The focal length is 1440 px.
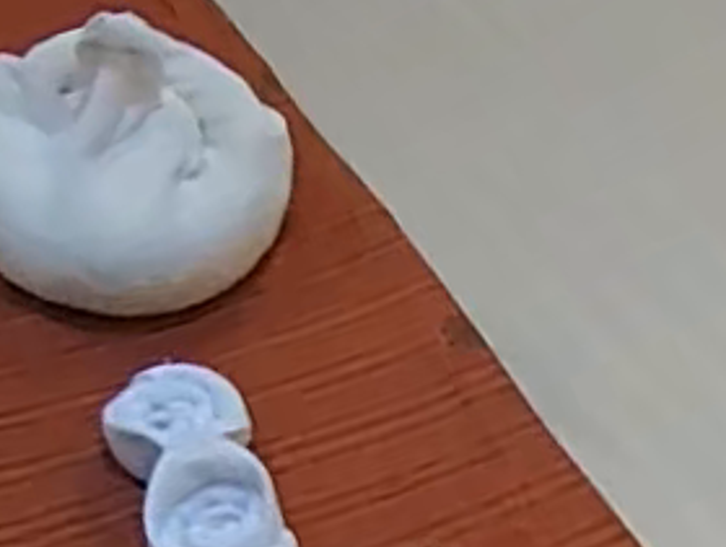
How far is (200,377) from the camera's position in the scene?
0.768 meters

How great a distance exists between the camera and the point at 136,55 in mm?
845

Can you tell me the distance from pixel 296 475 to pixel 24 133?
277 mm

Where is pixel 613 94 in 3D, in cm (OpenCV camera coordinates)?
(26.3, -18.9, 156.0)

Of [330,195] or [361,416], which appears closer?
[361,416]

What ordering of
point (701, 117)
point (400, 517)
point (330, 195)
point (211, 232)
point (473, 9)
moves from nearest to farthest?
1. point (400, 517)
2. point (211, 232)
3. point (330, 195)
4. point (473, 9)
5. point (701, 117)

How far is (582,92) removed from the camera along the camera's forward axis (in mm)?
1539

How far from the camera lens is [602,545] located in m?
0.731

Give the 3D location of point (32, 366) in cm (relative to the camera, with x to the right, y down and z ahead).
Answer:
(-19.0, 5.4, 81.8)

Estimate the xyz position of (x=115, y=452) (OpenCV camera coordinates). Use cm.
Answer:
(-12.7, 9.2, 73.4)

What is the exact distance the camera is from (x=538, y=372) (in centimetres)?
86.8

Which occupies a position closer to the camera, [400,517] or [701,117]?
[400,517]

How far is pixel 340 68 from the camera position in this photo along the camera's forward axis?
57.60 inches

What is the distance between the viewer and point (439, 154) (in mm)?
1552

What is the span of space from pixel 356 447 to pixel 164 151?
214mm

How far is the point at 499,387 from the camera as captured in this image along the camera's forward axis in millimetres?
817

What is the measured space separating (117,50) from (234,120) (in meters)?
0.081

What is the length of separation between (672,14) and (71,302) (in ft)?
2.914

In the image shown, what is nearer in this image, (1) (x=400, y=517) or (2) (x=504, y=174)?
(1) (x=400, y=517)

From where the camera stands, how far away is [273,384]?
81.1 cm

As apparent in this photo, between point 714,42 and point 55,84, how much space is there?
2.914ft

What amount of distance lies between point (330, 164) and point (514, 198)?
2.223ft

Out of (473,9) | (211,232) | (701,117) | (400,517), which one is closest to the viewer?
(400,517)
